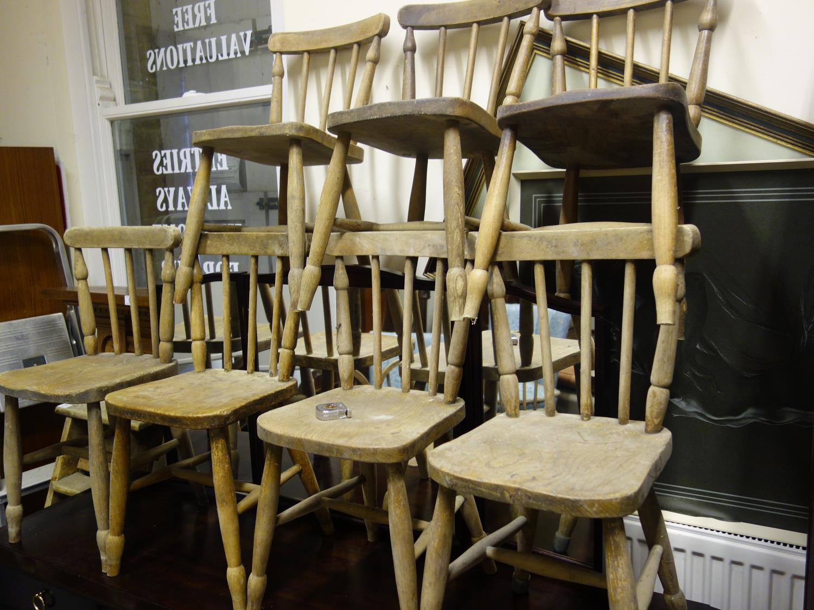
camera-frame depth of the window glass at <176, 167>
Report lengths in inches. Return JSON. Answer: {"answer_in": 91.6}
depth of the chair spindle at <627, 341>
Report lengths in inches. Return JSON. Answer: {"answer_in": 48.2}
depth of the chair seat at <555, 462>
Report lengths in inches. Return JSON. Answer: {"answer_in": 44.5}
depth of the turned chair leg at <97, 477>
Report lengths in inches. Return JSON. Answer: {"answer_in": 58.4}
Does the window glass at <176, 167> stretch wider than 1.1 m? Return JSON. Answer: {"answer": false}
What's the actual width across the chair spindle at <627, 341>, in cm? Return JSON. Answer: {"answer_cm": 1.4}
